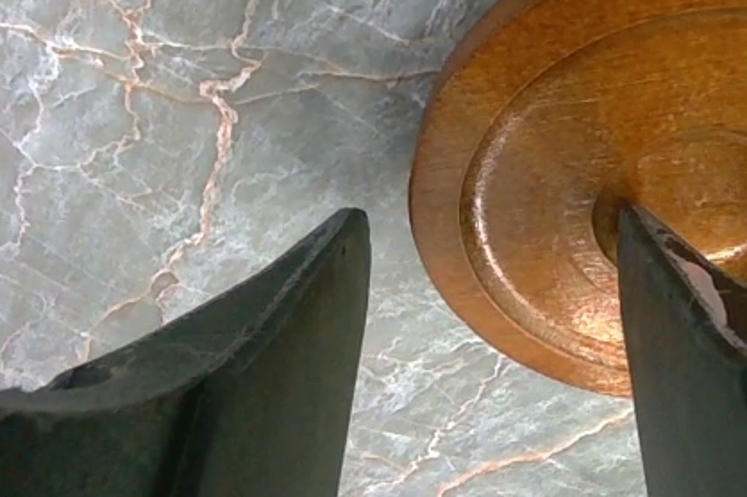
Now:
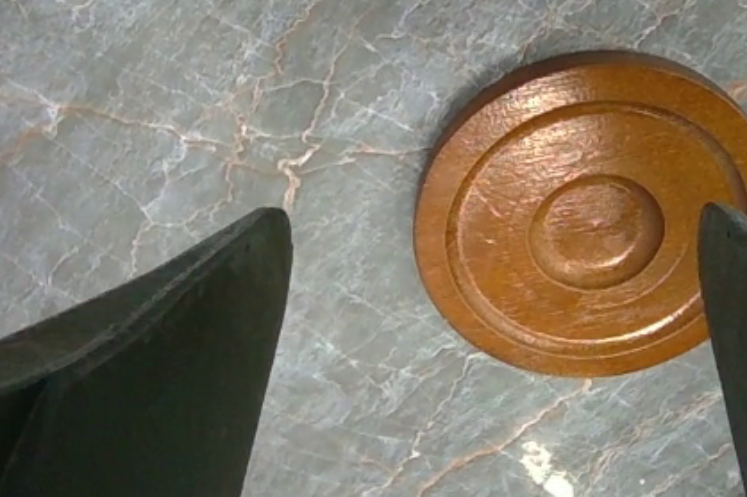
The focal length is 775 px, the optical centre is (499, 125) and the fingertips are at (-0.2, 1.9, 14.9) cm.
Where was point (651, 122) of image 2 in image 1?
out of view
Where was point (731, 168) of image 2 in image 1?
out of view
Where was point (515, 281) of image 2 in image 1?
[568, 275]
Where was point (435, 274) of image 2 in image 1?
[446, 263]
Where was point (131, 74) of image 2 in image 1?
out of view
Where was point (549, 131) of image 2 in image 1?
[636, 55]
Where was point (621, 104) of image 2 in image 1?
out of view
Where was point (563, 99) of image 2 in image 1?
[665, 1]
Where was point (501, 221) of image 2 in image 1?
[549, 191]
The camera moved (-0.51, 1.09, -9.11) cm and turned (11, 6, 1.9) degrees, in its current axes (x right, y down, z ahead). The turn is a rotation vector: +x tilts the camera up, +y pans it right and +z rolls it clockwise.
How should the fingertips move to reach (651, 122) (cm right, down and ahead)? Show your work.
Same point in image 1: out of view, so can't triangulate
Depth by eye ~ 21.4 cm
Right of the camera = (x - centre x) * depth / focal length = (651 - 499) * 21.4 / 775 = 4.2 cm
Down from the camera = (y - centre y) * depth / focal length = (122 - 125) * 21.4 / 775 = -0.1 cm
Offset = (right, down, depth) - fingertips = (4.2, -0.1, 21.4) - (-0.2, 1.9, 14.9) = (4.4, -2.0, 6.5) cm
Between the fingers? no
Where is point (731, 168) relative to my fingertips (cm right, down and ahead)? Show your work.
Same point in image 1: out of view, so can't triangulate
Depth by eye ~ 22.2 cm
Right of the camera = (x - centre x) * depth / focal length = (731 - 499) * 22.2 / 775 = 6.6 cm
Down from the camera = (y - centre y) * depth / focal length = (168 - 125) * 22.2 / 775 = 1.2 cm
Offset = (right, down, depth) - fingertips = (6.6, 1.2, 22.2) - (-0.2, 1.9, 14.9) = (6.8, -0.7, 7.3) cm
Between the fingers? no
